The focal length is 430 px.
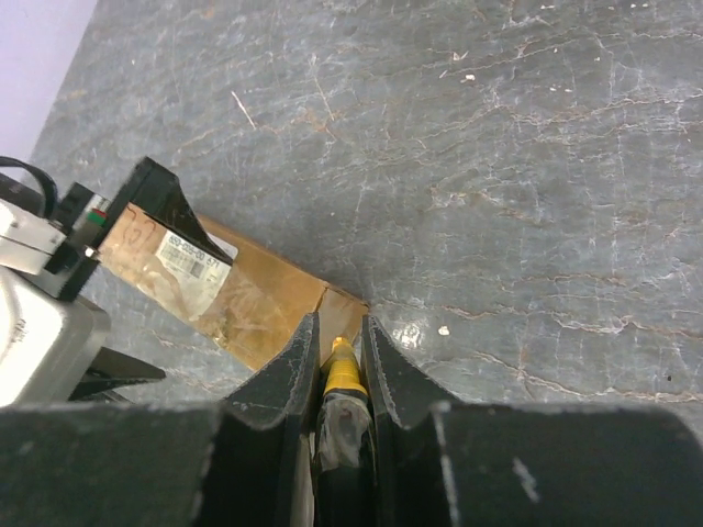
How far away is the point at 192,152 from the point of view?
1.515 feet

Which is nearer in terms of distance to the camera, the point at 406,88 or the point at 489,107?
the point at 489,107

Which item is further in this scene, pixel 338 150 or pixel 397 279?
pixel 338 150

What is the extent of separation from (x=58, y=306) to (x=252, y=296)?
0.159 meters

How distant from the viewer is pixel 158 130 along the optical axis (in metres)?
0.498

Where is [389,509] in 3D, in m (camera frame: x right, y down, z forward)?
(0.006, 0.037, 0.065)

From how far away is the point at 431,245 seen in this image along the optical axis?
0.321m

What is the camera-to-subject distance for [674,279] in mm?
252

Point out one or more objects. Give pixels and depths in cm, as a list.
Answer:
- yellow utility knife (342, 368): 10.7 cm

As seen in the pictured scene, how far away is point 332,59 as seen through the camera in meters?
0.410

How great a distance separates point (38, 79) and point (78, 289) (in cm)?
71.5

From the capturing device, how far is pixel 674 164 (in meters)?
0.267

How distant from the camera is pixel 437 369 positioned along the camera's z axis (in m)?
0.296

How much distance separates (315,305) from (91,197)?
0.439 feet

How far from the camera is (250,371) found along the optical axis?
0.360 m

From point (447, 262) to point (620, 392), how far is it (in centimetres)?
13.2

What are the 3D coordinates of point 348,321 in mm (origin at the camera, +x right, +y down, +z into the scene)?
(-1, 40, 305)

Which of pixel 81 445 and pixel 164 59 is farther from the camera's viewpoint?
pixel 164 59
